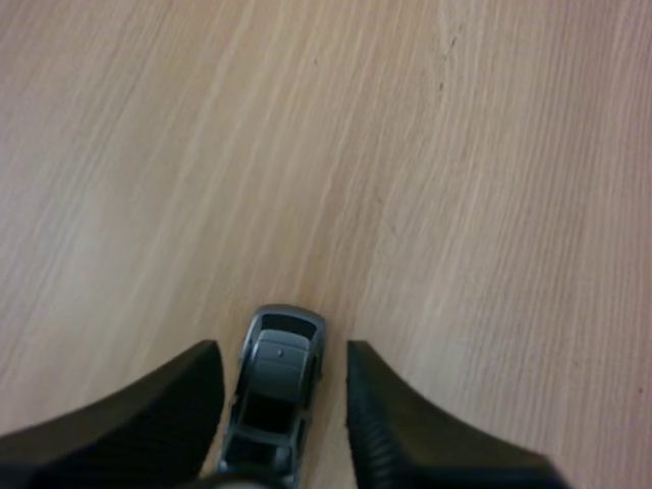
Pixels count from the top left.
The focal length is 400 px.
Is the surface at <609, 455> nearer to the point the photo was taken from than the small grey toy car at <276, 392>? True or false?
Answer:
false
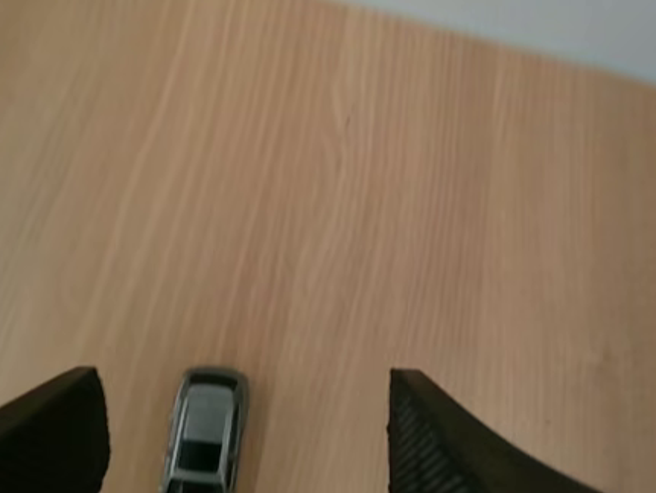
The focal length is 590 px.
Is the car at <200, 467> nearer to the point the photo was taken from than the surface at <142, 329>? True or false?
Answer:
true
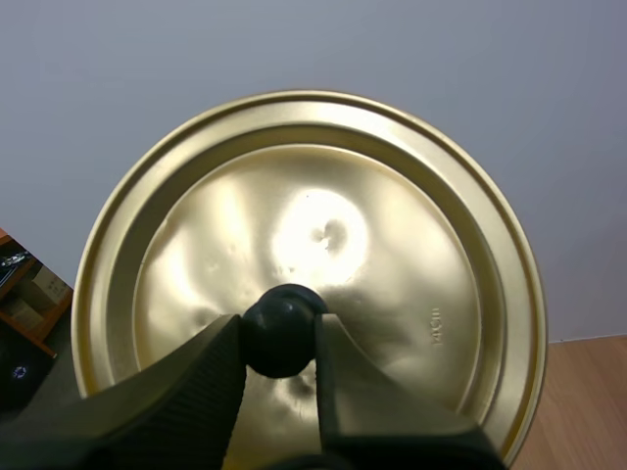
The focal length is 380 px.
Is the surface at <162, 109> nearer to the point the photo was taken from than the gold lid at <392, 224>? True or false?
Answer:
false
